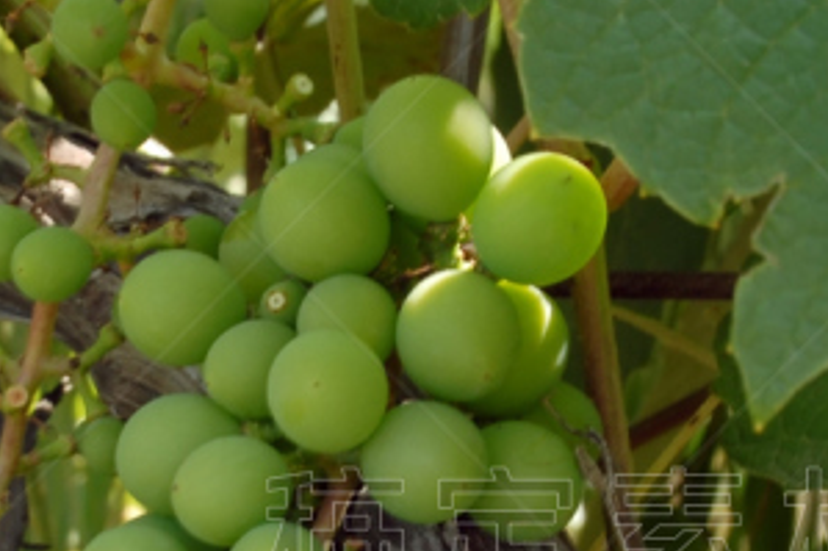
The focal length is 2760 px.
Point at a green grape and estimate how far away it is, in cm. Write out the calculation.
Pixel: (427, 148)
Edge pixels: (416, 78), (441, 217)
Size in pixels = √((441 - 416)² + (217 - 78)²) = 141 px
True size ≈ 1.5 cm
Distance from the camera = focal length · true size / size in pixels = 2760 · 1.5 / 141 = 29.4 cm
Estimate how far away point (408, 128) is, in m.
0.283
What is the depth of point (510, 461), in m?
0.295
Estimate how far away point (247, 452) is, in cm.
28.9
